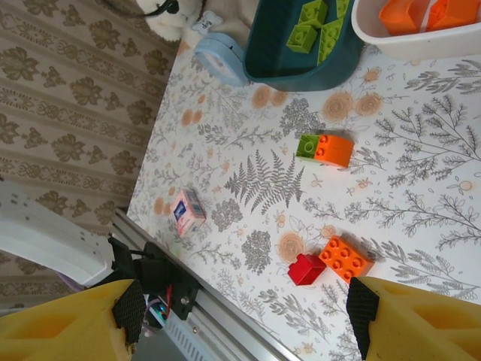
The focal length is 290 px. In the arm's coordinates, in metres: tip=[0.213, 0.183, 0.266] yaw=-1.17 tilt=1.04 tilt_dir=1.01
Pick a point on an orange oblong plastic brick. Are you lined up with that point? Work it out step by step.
Orange oblong plastic brick: at (338, 255)
Spot straight below the gripper: (437, 283)
Gap right in the image ≈ -0.084 m
Gap up in the image ≈ 0.031 m
Image right, in the arm's axes = (cos(yaw), sin(yaw)) = (cos(-1.17), sin(-1.17)) = (0.390, -0.921)
Image up, in the arm's axes = (-sin(yaw), cos(yaw)) = (0.921, 0.390)
Move = gap right * image right + gap up * image up = -0.084 * (0.390, -0.921) + 0.031 * (0.921, 0.390) = (-0.004, 0.089) m
Target = tip + move = (0.213, 0.183) + (-0.004, 0.089) = (0.209, 0.272) m
Distance to move = sqrt((-0.004)^2 + 0.089^2) = 0.089 m
Lined up (within 0.02 m)? 0.089 >= 0.02, so no
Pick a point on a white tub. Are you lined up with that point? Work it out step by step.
White tub: at (456, 41)
Spot straight below the gripper: (437, 283)
Gap right in the image ≈ 0.067 m
Gap up in the image ≈ 0.204 m
Image right, in the arm's axes = (cos(yaw), sin(yaw)) = (cos(-1.17), sin(-1.17)) = (0.390, -0.921)
Image up, in the arm's axes = (-sin(yaw), cos(yaw)) = (0.921, 0.390)
Move = gap right * image right + gap up * image up = 0.067 * (0.390, -0.921) + 0.204 * (0.921, 0.390) = (0.214, 0.018) m
Target = tip + move = (0.213, 0.183) + (0.214, 0.018) = (0.427, 0.201) m
Distance to move = sqrt(0.214^2 + 0.018^2) = 0.215 m
Lined up (within 0.02 m)? 0.215 >= 0.02, so no
